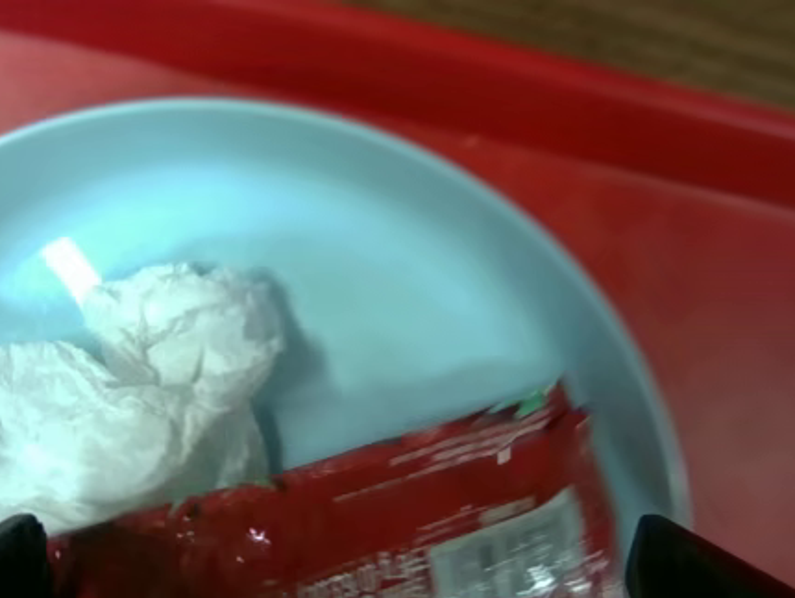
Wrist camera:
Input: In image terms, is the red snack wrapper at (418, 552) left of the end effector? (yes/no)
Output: No.
